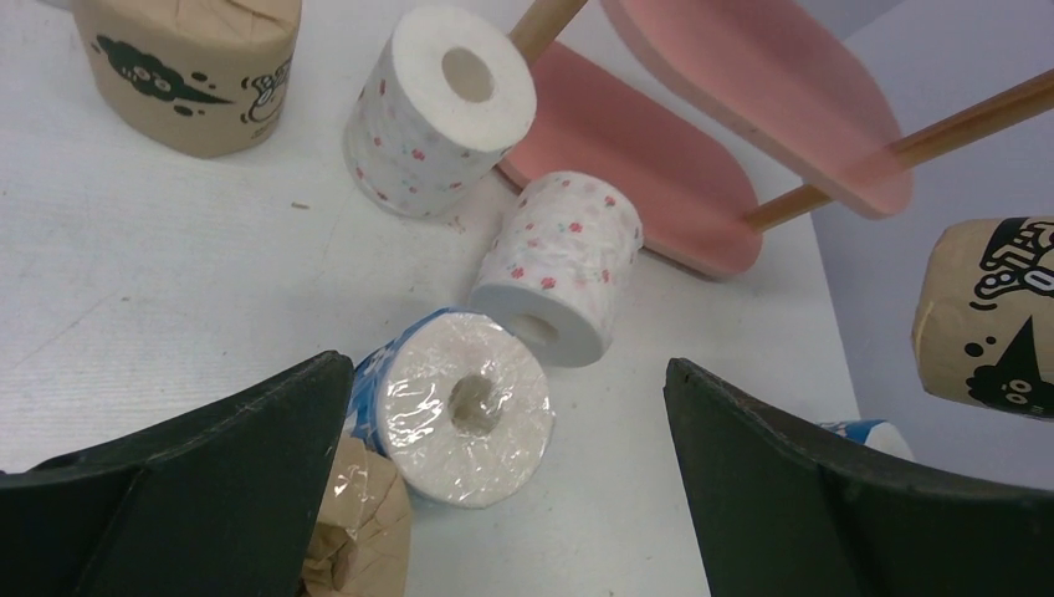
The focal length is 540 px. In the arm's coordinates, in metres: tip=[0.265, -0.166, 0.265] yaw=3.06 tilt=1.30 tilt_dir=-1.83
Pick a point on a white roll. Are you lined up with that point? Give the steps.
White roll: at (451, 413)
Going straight down, the gripper lands at: (304, 444)
Offset right in the image ≈ 0.054 m
Offset up in the image ≈ 0.011 m
Image right, in the arm's axes = (cos(yaw), sin(yaw)) = (cos(3.06), sin(3.06)) = (-0.997, 0.082)
Image up, in the arm's axes = (-sin(yaw), cos(yaw)) = (-0.082, -0.997)
Move = offset right × image right + offset up × image up = 0.054 × (-0.997, 0.082) + 0.011 × (-0.082, -0.997) = (-0.055, -0.007) m
Target = tip + move = (0.265, -0.166) + (-0.055, -0.007) = (0.210, -0.173) m
Length of the move = √((-0.055)² + (-0.007)²) = 0.055 m
Lined up (within 0.02 m)? 0.055 ≥ 0.02, so no
